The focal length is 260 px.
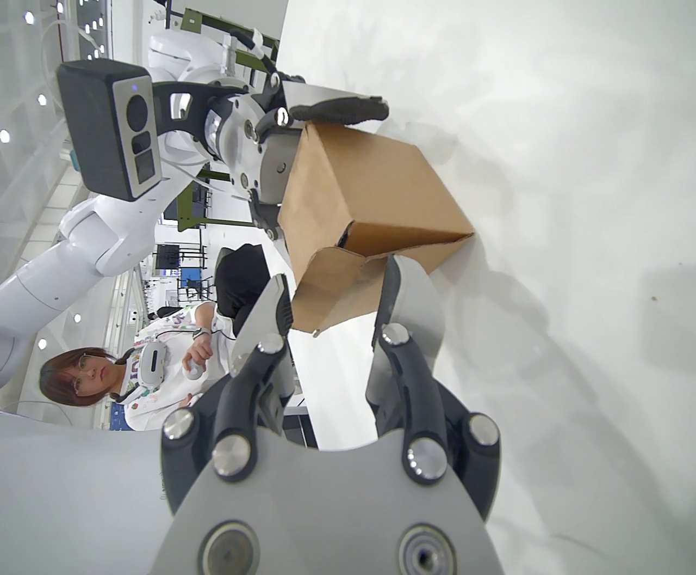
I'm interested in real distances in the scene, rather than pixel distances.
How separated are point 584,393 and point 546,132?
11.8cm

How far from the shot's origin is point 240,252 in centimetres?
74.1

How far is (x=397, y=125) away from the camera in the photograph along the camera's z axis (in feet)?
0.64

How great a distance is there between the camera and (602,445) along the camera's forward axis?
0.10m

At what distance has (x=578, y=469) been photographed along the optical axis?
10.5 cm

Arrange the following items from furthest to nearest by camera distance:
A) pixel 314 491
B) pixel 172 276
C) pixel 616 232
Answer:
pixel 172 276 → pixel 616 232 → pixel 314 491

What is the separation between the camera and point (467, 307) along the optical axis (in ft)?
0.51

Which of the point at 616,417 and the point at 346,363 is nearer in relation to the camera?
the point at 616,417

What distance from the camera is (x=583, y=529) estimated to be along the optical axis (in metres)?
0.10

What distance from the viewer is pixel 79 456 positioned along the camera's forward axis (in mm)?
316

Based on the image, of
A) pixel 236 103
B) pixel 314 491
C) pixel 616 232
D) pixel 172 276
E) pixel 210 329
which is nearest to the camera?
pixel 314 491

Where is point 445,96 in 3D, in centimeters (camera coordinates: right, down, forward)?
(6.2, -11.3, 15.8)

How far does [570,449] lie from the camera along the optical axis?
0.11m

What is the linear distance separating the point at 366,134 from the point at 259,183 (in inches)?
3.00

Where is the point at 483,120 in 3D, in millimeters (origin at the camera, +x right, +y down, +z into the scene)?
(75, -86, 138)

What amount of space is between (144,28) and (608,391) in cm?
649.1

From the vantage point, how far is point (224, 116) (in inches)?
6.71

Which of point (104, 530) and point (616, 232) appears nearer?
point (616, 232)

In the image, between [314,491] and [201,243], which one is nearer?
[314,491]

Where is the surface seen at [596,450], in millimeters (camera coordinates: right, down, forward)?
(106, 74, 100)

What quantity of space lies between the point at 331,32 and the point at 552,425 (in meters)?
0.39

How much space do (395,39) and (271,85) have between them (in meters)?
0.11

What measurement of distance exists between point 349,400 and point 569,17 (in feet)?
1.06
